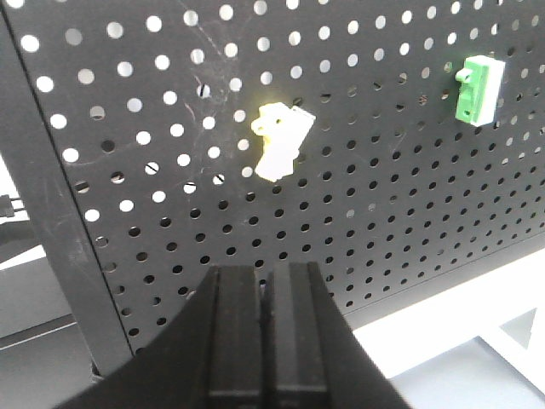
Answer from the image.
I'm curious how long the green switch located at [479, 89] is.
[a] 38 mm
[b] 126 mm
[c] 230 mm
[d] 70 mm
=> a
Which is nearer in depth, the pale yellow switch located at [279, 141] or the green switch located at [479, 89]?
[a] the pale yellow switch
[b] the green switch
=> a
